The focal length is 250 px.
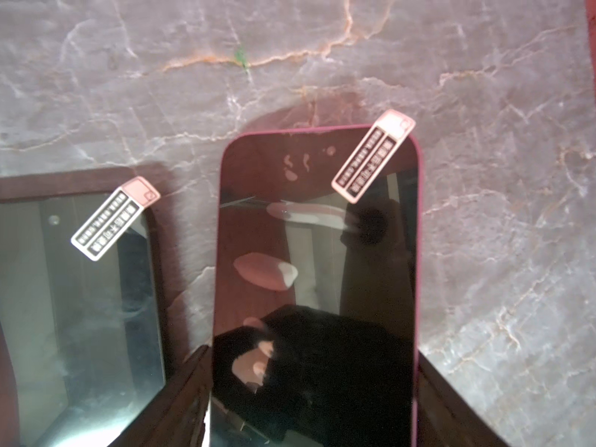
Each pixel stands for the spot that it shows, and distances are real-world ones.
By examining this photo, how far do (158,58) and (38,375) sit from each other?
0.113 meters

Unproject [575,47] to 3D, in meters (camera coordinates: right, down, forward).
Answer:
(0.155, -0.092, 0.135)

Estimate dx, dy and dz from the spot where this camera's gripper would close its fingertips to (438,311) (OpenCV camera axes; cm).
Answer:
(6.8, -0.8, 2.5)

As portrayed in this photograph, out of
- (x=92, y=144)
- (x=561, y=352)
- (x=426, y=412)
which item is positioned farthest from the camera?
(x=561, y=352)

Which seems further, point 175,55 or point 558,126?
point 558,126

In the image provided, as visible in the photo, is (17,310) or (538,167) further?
(538,167)

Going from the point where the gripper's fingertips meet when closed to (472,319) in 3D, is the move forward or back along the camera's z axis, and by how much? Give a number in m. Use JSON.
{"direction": "forward", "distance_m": 0.029}

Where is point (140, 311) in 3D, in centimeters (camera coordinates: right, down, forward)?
(-5.5, 2.9, 8.9)

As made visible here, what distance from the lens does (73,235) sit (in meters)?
0.085

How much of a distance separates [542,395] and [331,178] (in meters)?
0.162

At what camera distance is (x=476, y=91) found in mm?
124

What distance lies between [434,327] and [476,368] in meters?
0.031

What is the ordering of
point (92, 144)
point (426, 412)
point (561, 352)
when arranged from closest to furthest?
1. point (426, 412)
2. point (92, 144)
3. point (561, 352)

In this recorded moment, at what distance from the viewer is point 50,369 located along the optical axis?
8.7 cm

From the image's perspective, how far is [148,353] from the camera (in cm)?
9.0

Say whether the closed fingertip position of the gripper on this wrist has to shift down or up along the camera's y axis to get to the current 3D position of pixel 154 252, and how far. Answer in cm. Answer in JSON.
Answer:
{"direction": "up", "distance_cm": 3.8}

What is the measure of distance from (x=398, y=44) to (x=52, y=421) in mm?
194

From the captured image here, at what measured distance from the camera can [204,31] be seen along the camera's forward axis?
10.0cm

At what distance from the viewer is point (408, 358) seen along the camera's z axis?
2.98 inches

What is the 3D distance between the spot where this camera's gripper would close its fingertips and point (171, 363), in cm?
4.8

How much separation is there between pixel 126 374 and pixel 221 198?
0.066 meters

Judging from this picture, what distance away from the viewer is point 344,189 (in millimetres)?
81

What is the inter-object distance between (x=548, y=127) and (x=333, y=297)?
0.497 ft

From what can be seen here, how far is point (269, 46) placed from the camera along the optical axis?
0.105 meters

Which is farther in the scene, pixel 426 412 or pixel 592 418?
pixel 592 418

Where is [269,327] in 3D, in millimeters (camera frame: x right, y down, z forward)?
(-9, 33, 86)

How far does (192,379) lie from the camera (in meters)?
0.082
